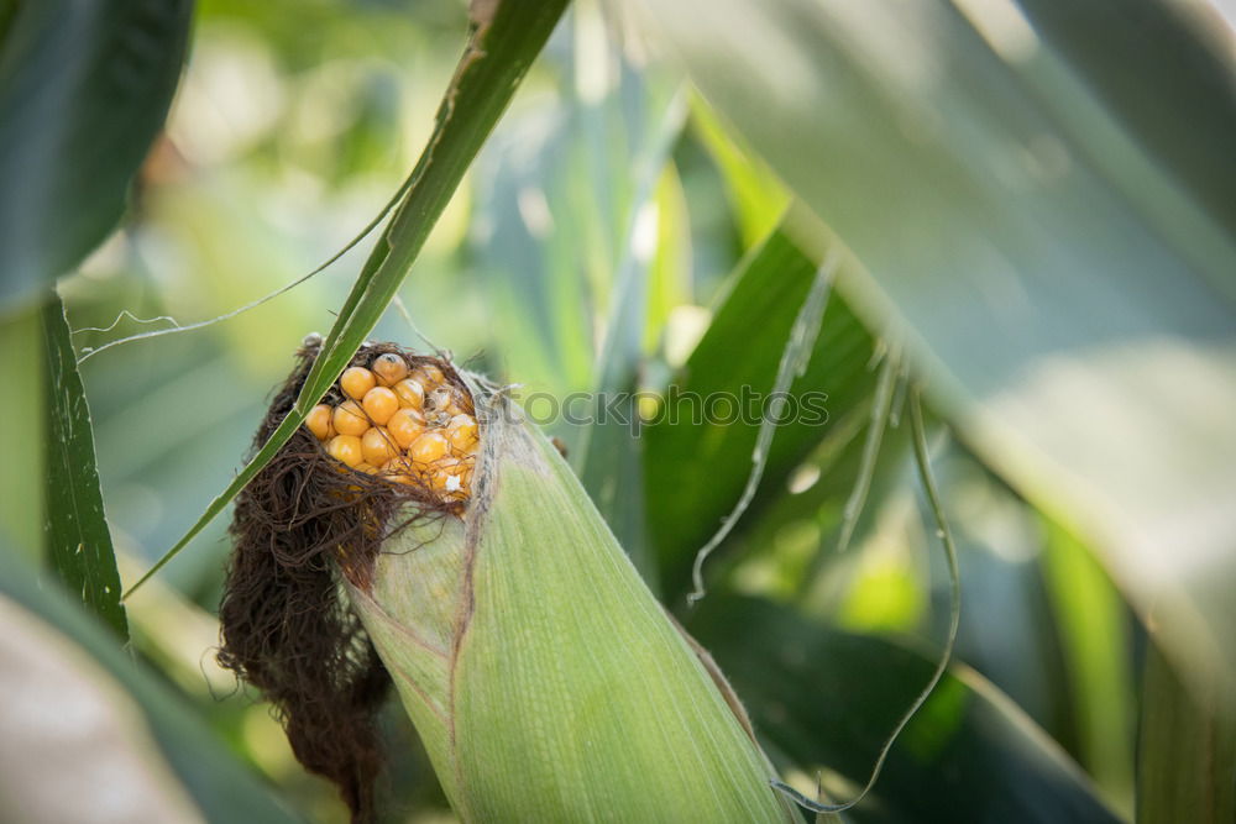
### Find the distance between the long narrow leaf at (76, 481) and the camera. Use a full sentence.
Judging by eye, the long narrow leaf at (76, 481) is 301 mm from the camera.

